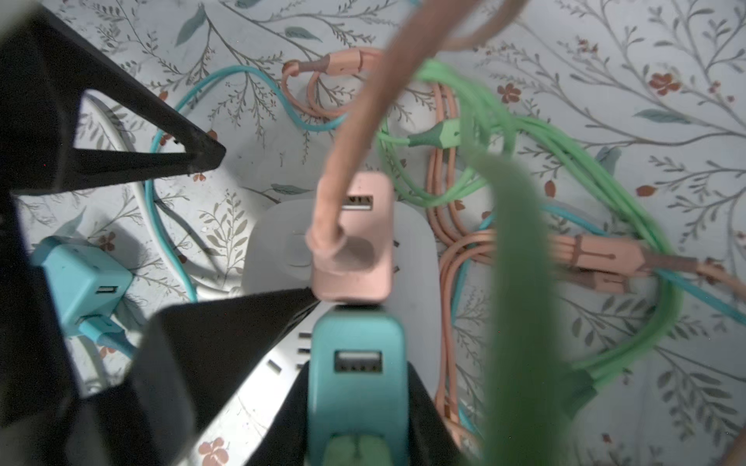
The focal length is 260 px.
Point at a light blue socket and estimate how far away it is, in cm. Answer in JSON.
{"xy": [358, 403], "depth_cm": 6.6}
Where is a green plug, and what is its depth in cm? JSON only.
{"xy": [441, 136], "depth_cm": 14.9}
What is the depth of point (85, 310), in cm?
15.0
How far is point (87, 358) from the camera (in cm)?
16.4
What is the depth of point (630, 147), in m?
0.155
